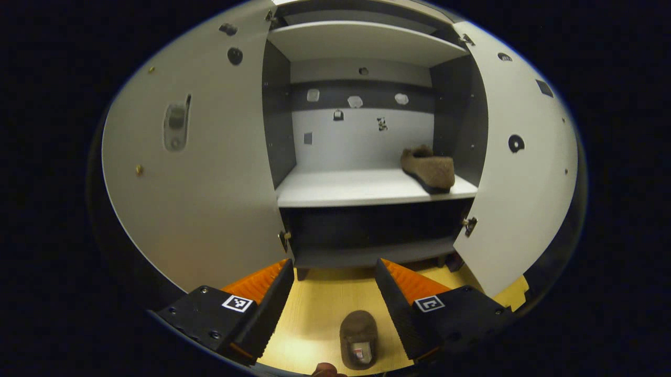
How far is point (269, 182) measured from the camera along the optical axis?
36.8cm

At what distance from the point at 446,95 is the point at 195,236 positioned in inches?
29.97

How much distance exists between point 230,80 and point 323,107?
0.409m

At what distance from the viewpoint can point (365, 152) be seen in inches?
23.55

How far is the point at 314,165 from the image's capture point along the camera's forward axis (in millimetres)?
648

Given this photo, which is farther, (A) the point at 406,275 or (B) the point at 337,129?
(B) the point at 337,129

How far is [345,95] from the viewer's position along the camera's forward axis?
0.495 m

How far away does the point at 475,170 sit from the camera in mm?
357

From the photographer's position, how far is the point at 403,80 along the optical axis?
0.445 m

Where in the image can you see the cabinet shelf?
(361,189)

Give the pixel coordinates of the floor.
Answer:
(325, 309)

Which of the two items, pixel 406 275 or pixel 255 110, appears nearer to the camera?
pixel 406 275

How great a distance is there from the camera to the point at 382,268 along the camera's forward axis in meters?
0.129

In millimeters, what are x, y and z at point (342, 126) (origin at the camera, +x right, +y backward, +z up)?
(27, -557, 259)

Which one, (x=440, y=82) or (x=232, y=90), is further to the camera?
(x=440, y=82)

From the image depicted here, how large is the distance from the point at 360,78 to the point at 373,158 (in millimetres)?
346

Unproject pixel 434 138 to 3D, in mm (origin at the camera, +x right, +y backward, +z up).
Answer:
(395, -555, 236)

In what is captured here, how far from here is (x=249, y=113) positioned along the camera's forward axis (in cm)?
25.0

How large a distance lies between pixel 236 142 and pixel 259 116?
11.7 cm
